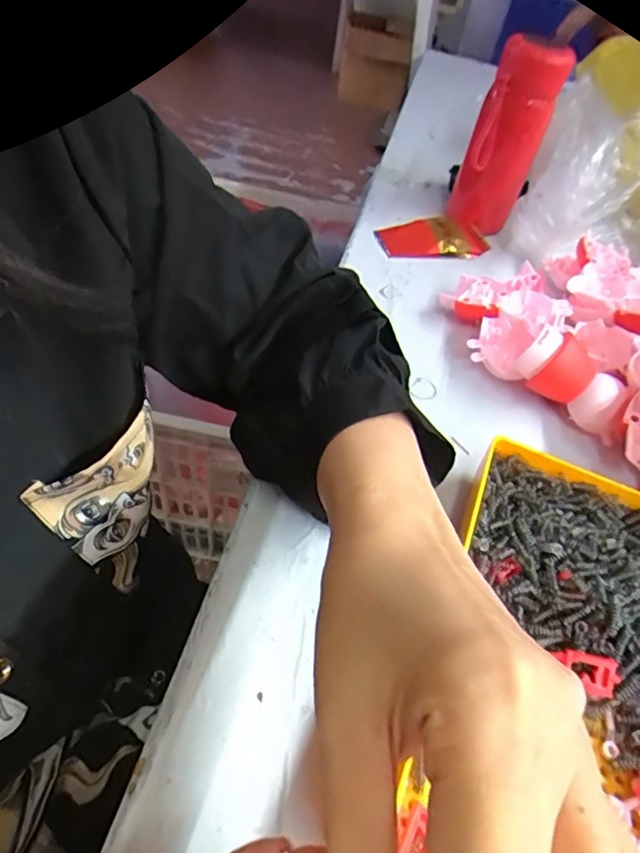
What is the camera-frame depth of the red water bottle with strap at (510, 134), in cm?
56.6
